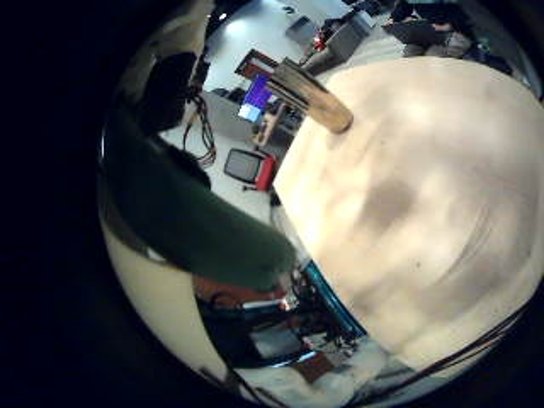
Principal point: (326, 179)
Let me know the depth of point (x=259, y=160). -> About 1.87 meters.
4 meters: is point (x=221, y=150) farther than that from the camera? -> Nope.
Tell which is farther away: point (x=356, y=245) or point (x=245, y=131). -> Point (x=245, y=131).
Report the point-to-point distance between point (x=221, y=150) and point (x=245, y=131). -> About 0.61 meters.
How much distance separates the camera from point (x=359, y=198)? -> About 0.31 meters.
